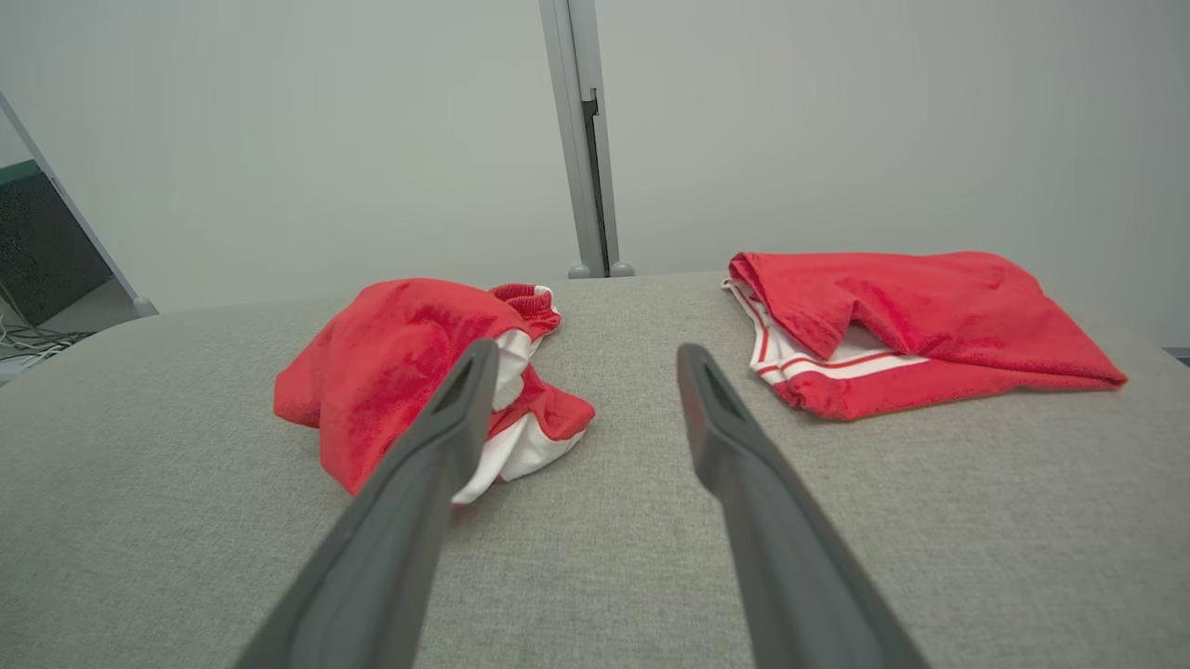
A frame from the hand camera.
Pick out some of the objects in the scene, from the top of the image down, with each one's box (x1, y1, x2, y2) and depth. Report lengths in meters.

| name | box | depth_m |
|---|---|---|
| red and white cloth | [723, 252, 1127, 420] | 0.288 |
| red and white cloth | [274, 279, 594, 505] | 0.209 |

